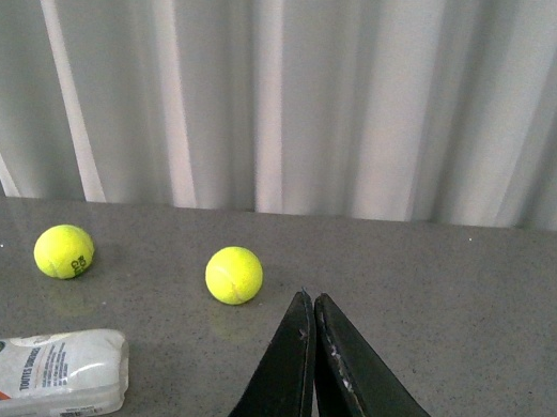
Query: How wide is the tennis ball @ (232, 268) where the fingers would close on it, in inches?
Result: 2.6
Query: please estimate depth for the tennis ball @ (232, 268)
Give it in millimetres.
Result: 489
